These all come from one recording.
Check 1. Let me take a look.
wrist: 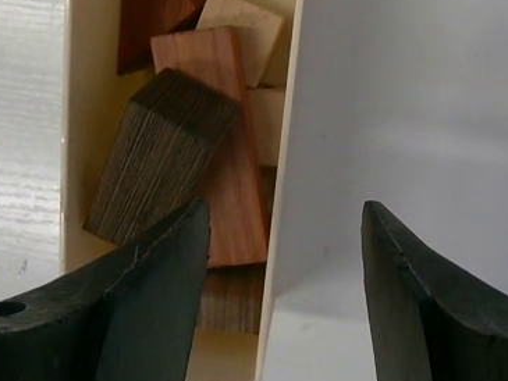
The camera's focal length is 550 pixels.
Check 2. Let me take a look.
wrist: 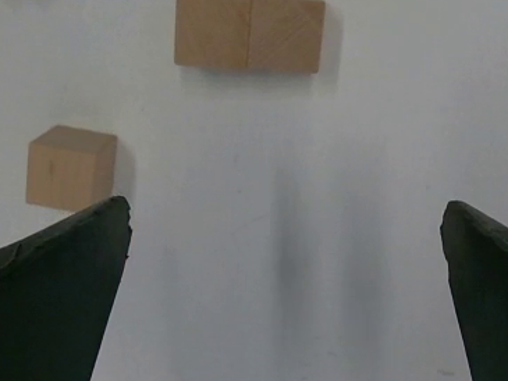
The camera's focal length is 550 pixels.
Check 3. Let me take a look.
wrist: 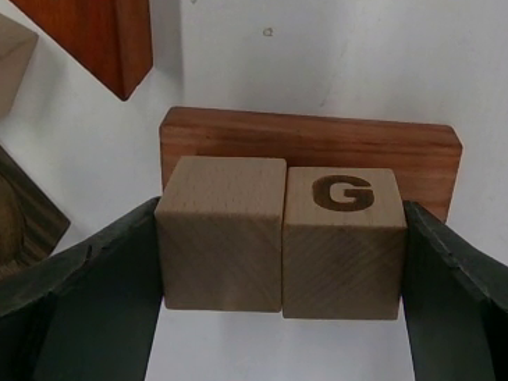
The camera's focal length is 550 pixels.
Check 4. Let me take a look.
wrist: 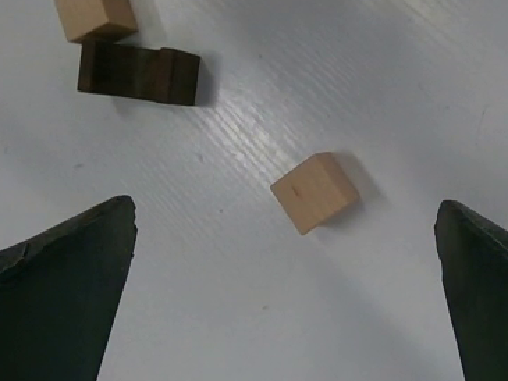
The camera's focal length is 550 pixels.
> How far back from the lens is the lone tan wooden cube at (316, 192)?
267 mm
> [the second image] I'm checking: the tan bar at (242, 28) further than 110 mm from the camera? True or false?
True
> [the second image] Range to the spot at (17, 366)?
100 mm
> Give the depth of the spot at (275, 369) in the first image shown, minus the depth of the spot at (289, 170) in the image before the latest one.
134 mm
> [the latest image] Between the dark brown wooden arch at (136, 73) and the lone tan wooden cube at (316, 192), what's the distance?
128 mm
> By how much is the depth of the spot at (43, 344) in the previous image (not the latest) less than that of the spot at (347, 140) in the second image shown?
182 mm
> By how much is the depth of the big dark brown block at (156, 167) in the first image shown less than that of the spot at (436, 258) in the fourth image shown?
94 mm
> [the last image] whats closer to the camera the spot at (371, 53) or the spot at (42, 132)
The spot at (371, 53)
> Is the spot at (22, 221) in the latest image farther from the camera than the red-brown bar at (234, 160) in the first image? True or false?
True
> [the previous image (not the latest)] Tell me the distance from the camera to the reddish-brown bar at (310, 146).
160 mm
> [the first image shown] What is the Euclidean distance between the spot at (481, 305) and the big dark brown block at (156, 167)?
127 mm
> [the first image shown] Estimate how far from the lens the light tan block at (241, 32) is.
204 mm
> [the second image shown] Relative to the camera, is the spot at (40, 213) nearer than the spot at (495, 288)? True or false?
False
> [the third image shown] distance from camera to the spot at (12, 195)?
183 mm
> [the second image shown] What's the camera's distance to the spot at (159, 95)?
261 mm
